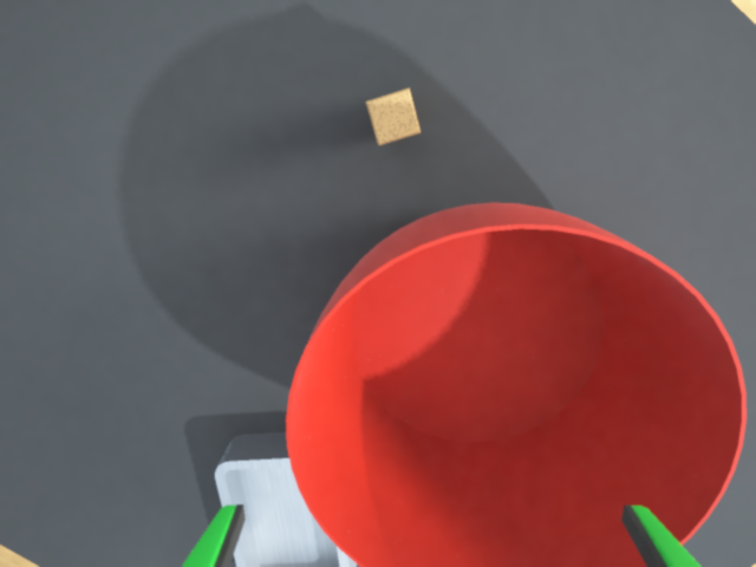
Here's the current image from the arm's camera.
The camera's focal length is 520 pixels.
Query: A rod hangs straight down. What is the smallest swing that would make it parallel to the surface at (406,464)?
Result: 15°.
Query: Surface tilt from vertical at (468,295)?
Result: 90°.
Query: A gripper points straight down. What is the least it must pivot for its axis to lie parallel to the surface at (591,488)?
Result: 7°.
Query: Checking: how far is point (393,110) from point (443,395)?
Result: 18.3 cm.
